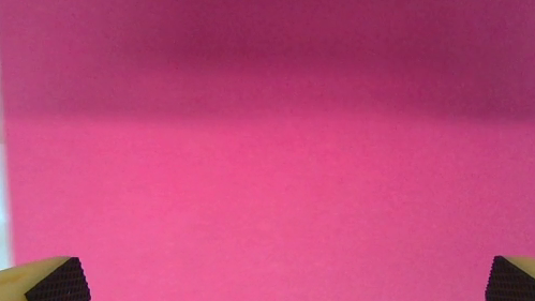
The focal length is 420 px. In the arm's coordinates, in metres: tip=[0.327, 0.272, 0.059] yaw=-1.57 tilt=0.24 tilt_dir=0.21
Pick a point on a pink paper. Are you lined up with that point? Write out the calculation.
Pink paper: at (286, 124)
Spot straight below the gripper: (294, 193)
Gap right in the picture ≈ -0.003 m
Gap up in the picture ≈ 0.024 m
Picture right, in the arm's axes = (cos(yaw), sin(yaw)) = (cos(-1.57), sin(-1.57)) = (0.001, -1.000)
Picture up, in the arm's axes = (-sin(yaw), cos(yaw)) = (1.000, 0.001)
Move = gap right × picture right + gap up × picture up = -0.003 × (0.001, -1.000) + 0.024 × (1.000, 0.001) = (0.024, 0.003) m
Goal = tip + move = (0.327, 0.272) + (0.024, 0.003) = (0.351, 0.275) m
Distance to move = √(0.024² + 0.003²) = 0.024 m
Lined up (within 0.02 m)? 0.024 ≥ 0.02, so no
